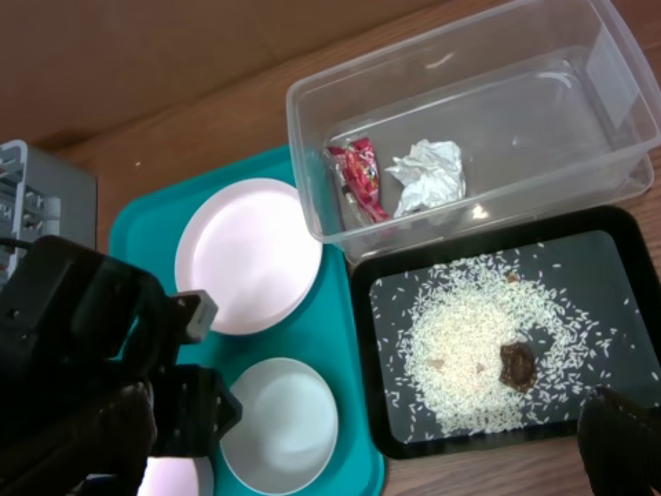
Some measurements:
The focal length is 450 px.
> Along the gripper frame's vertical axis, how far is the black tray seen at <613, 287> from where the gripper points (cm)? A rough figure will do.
Down by 14cm
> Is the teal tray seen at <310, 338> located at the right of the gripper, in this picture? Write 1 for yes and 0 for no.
0
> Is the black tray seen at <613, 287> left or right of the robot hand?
Right
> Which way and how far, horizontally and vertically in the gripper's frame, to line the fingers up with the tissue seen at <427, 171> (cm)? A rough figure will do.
Right by 6cm and down by 5cm
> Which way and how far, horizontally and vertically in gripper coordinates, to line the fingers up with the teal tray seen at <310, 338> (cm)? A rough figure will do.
Left by 6cm and down by 22cm
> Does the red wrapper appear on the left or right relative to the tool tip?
Left
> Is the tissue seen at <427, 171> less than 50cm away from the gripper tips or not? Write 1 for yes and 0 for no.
1
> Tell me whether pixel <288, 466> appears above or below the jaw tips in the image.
Below
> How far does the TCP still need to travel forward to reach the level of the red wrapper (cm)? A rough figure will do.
About 43cm
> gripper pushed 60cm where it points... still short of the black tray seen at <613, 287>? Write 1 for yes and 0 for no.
0
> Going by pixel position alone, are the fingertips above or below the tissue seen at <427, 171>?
Below
